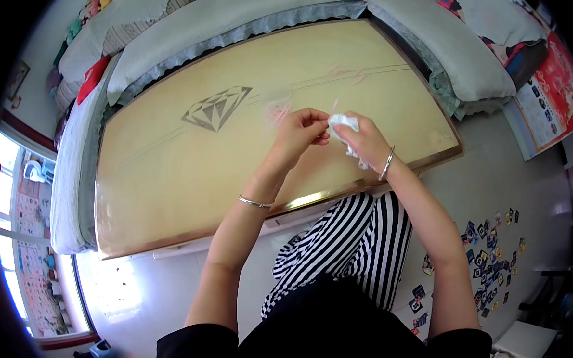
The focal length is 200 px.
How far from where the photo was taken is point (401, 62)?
0.48m

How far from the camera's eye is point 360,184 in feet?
1.56

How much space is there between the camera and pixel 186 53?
912mm

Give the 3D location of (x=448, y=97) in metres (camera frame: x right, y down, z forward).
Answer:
(0.745, -0.393, 0.643)

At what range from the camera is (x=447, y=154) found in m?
0.40

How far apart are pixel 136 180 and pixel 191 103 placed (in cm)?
29.5

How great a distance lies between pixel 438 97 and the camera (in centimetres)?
64.6

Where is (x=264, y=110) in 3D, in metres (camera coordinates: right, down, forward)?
(-0.058, -0.174, 0.486)

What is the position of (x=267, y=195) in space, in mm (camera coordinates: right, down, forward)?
(-30, 26, 319)

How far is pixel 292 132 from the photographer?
306 mm

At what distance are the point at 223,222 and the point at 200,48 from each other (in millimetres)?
1126

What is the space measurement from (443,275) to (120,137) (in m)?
1.01

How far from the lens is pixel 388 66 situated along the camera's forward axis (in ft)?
1.58

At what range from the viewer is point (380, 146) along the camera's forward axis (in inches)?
11.05

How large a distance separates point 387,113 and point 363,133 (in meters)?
0.23

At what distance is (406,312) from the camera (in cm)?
66.7
